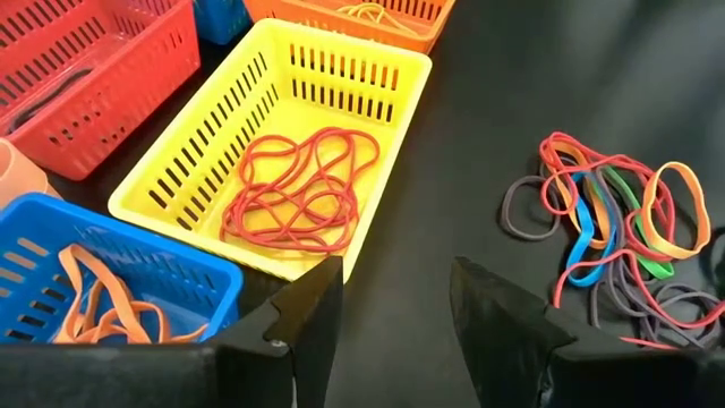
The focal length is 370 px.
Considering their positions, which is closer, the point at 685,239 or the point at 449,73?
the point at 685,239

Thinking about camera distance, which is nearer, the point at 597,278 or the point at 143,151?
the point at 597,278

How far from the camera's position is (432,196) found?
0.768 feet

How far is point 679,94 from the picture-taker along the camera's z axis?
28.6 centimetres

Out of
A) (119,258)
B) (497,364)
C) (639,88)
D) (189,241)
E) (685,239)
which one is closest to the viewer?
(497,364)

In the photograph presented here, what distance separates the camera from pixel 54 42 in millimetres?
270

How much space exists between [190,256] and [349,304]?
8.6 centimetres

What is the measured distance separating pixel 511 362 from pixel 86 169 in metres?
0.264

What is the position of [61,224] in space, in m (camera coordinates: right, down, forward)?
(-0.141, 0.008, 0.168)

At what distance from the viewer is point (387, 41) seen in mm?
236

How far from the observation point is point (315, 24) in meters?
0.250

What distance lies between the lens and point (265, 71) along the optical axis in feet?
0.788

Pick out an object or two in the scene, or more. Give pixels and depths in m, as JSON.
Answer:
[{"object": "yellow basket", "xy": [421, 69], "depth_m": 0.214}]

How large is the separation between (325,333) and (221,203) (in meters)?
0.166

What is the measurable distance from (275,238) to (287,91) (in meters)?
0.114

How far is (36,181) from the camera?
0.170m

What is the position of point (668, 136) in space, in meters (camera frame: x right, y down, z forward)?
(0.220, -0.052, 0.263)

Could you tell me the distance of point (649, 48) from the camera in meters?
0.314
